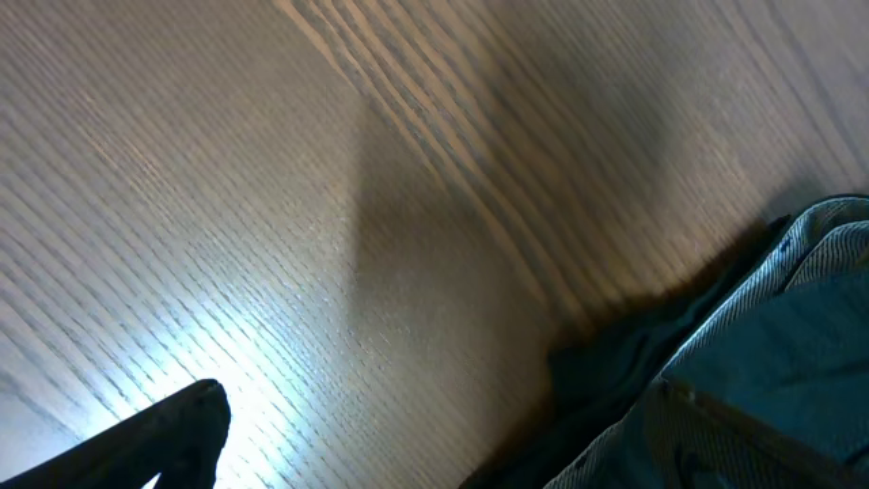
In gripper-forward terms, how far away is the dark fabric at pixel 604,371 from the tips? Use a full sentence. Along the gripper's pointing direction, the dark fabric at pixel 604,371 lies ahead of the fingertips by 0.107 m.
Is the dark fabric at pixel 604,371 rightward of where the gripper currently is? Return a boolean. True
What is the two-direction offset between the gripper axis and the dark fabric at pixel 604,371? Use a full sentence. In the gripper's frame, pointing the fingers straight at the dark fabric at pixel 604,371 calls for a shift of 0.087 m right and 0.088 m down.
